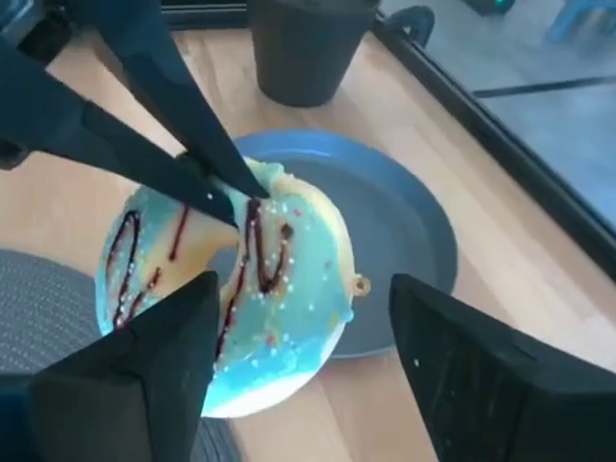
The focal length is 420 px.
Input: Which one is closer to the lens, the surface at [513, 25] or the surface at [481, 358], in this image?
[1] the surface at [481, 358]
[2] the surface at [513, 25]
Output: 1
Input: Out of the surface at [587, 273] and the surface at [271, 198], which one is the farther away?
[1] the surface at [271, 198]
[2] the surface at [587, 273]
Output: 2
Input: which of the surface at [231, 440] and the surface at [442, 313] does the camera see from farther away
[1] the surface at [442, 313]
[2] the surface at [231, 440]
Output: 2
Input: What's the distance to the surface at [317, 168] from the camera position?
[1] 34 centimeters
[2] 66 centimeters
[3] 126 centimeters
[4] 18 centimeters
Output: 1
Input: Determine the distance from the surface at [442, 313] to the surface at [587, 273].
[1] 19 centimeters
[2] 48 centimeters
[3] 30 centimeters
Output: 3
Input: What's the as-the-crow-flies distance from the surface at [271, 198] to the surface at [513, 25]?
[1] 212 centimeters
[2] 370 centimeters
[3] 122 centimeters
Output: 2
